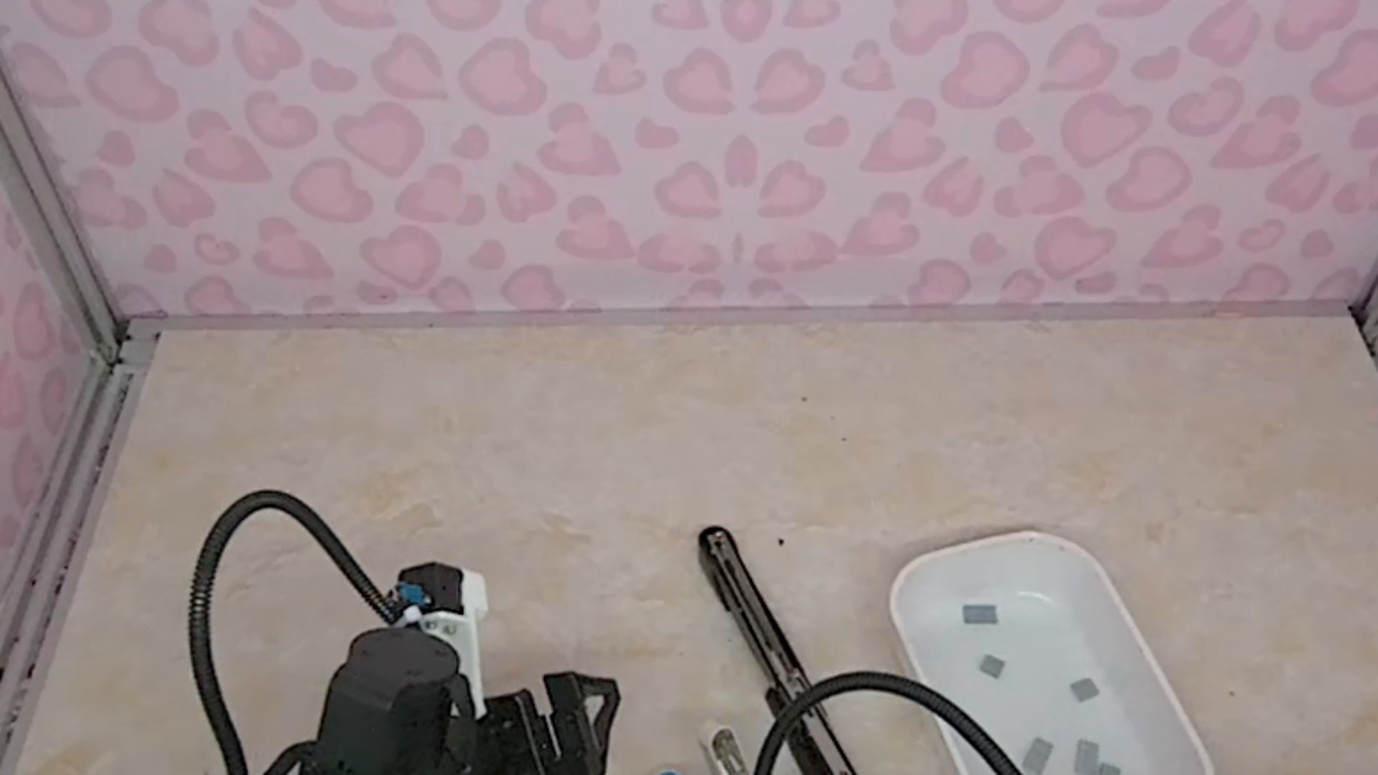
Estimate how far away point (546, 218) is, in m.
1.189
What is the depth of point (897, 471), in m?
1.122
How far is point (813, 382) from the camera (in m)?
1.194
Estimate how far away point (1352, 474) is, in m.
1.128
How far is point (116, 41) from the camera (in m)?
1.044
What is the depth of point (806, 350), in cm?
121.3
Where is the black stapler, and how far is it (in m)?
(719, 553), 1.039 m
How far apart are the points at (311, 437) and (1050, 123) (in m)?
0.685
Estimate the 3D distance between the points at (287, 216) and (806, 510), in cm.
52.6
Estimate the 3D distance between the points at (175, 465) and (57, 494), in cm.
12.1
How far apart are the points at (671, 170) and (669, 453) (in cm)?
24.4
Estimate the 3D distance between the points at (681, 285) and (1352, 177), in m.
0.593
